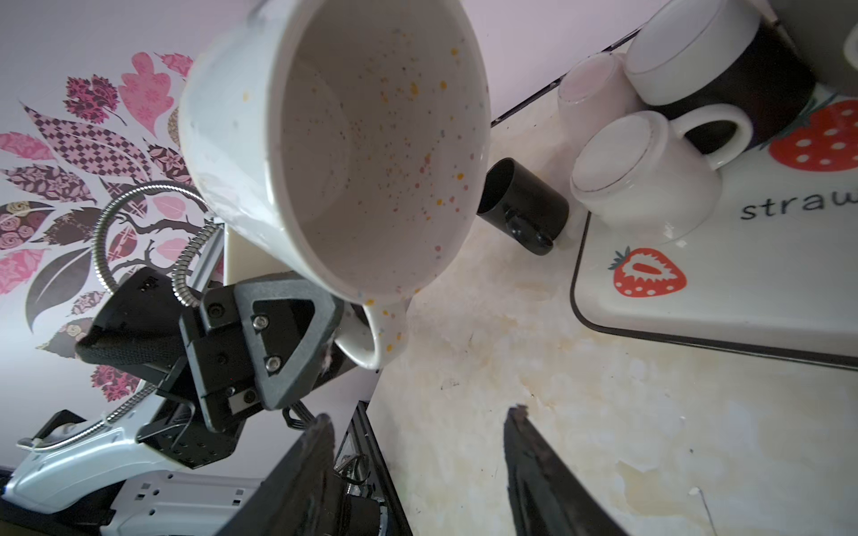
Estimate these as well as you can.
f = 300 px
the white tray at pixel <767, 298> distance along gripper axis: 0.100 metres
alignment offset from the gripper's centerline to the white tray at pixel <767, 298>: Right: 0.233 metres, down: 0.026 metres
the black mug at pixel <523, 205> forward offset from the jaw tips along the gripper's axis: 0.289 metres
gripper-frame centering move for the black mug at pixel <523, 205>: Right: 0.133 metres, down: 0.027 metres
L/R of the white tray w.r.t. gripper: Right
